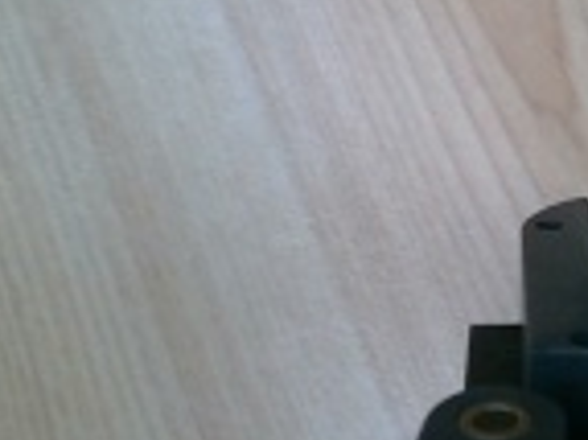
closer to camera (the surface at <581, 298> vs the surface at <405, 150>): The surface at <581, 298>.
the surface at <236, 158> depth (from camera): 0.14 meters.
range the surface at <108, 355> to the surface at <405, 150>: 0.05 meters.
lens-to-surface at <442, 162> distance: 0.12 meters.
the surface at <380, 14> depth from viewpoint: 0.13 meters.
